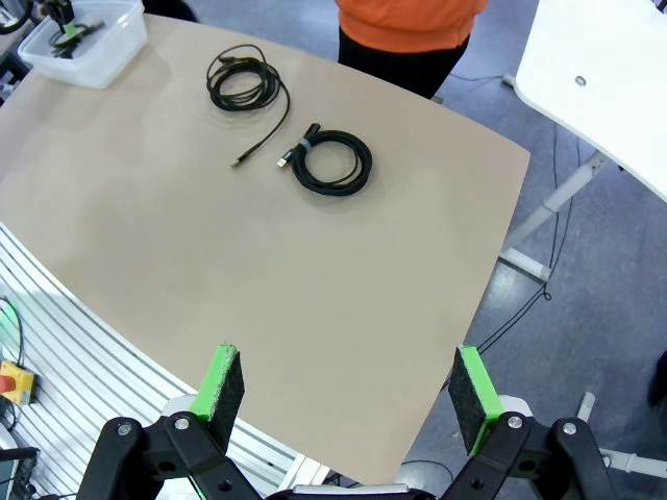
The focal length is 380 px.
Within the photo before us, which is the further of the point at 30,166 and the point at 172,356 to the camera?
the point at 30,166

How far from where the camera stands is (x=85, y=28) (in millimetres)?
675

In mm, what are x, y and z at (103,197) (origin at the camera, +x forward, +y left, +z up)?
(570, 402, 107)

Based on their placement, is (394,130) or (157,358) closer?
(157,358)

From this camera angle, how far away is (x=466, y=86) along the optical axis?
173.2 centimetres

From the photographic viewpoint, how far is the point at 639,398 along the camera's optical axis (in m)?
1.25

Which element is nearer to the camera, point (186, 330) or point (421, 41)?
point (186, 330)

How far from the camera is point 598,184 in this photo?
61.07 inches

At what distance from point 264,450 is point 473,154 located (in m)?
0.61

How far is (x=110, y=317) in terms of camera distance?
0.51m

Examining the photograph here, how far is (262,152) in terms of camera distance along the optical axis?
1.934 ft

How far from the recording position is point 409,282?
1.726 ft

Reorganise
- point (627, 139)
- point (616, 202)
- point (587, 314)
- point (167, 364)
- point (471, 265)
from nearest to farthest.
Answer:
point (167, 364) < point (471, 265) < point (627, 139) < point (587, 314) < point (616, 202)

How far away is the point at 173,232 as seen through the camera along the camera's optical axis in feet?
1.80

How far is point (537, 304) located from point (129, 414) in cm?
145.6

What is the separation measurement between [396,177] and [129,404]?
24.66 inches

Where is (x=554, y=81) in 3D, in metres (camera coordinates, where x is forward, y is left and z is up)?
(0.670, -0.482, 0.389)

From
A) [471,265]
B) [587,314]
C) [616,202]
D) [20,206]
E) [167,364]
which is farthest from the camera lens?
[616,202]

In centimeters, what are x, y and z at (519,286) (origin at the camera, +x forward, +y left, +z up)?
(142.1, -75.2, -11.4)

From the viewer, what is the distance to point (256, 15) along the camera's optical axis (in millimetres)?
1941

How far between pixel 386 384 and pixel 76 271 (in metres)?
0.52

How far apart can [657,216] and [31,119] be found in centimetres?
260.2

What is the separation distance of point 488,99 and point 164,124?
164.7 centimetres
